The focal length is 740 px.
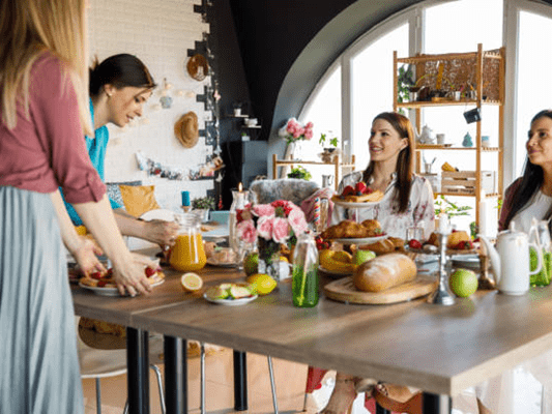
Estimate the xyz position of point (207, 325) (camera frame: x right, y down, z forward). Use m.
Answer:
(-0.16, 0.27, 1.67)

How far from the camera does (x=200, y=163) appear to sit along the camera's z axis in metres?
7.35

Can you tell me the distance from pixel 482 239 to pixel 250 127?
5861mm

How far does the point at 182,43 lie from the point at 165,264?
4919 millimetres

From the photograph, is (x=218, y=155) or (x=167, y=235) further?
(x=218, y=155)

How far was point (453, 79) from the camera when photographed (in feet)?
20.0

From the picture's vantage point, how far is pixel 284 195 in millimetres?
6242

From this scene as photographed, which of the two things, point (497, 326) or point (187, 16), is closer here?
point (497, 326)

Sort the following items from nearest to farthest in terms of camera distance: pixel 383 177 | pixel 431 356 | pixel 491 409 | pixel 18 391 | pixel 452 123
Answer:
pixel 431 356 → pixel 18 391 → pixel 491 409 → pixel 383 177 → pixel 452 123

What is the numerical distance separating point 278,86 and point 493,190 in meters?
2.60

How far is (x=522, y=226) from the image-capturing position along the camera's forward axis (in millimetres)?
3029

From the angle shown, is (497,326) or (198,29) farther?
(198,29)

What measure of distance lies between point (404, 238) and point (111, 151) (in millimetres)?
3883

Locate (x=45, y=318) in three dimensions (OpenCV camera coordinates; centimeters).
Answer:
(-55, 27, 176)

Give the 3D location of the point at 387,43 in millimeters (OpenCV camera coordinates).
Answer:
(1101, -1606, 7234)

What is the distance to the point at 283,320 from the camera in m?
1.71

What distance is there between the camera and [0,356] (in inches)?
68.9

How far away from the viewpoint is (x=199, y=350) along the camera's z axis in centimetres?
443

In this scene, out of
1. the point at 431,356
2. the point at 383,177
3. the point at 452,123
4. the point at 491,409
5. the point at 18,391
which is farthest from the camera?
the point at 452,123

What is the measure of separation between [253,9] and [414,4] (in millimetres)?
1730

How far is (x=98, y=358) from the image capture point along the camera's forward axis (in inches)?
101

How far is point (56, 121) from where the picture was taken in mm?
1728

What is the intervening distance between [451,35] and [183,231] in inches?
197
